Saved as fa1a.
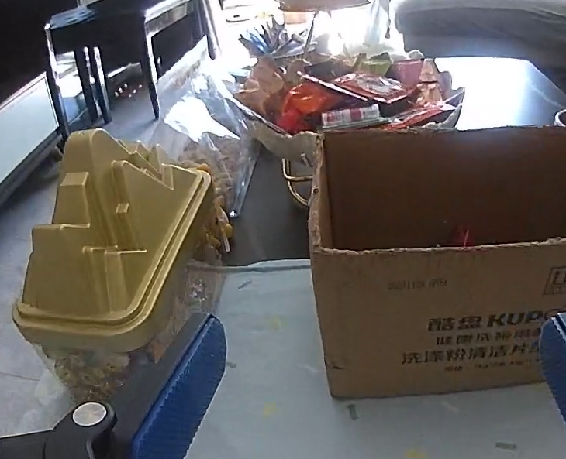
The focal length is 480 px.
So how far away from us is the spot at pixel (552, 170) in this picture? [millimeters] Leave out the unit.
357

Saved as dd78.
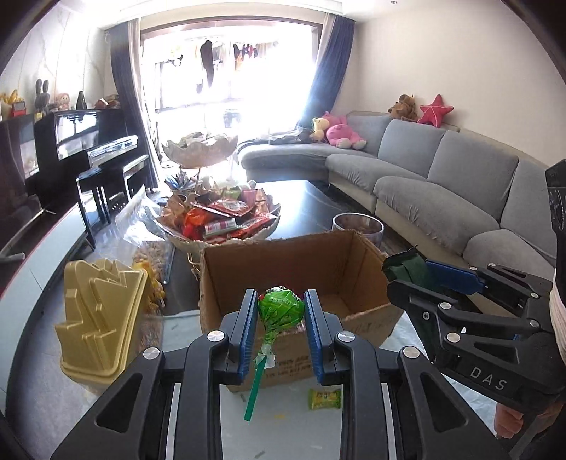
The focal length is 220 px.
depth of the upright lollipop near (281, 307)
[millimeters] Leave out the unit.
110

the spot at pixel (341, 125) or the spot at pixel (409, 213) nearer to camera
spot at pixel (409, 213)

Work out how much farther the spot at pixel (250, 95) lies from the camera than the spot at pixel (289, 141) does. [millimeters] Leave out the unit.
1293

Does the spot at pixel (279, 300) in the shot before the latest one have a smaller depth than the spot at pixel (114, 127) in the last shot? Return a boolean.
True

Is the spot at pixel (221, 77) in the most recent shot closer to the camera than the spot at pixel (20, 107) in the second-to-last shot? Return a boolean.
False

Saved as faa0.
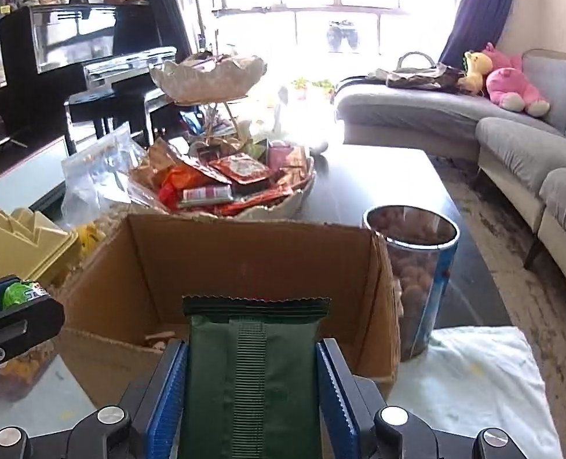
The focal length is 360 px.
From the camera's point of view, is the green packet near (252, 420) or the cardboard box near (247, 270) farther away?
cardboard box

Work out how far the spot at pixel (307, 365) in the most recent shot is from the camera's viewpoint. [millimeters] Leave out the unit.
105

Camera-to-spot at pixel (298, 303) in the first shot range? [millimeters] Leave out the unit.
436

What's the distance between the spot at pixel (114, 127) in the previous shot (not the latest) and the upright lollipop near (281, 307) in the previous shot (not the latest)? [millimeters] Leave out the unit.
2723

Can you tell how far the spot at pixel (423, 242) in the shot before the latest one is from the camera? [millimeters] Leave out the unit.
939

